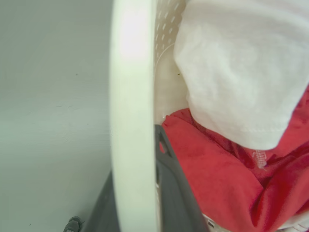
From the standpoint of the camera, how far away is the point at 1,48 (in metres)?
0.314

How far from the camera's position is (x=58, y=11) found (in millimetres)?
326

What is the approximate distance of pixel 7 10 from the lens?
1.044 feet

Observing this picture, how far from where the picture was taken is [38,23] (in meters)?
0.324

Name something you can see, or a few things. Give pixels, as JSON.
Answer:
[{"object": "white cloth", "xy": [252, 64]}, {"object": "perforated cream wall", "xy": [166, 20]}, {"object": "red garment", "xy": [241, 182]}]

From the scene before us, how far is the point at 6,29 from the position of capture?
0.317 metres

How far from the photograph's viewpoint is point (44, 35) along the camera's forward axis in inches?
12.77
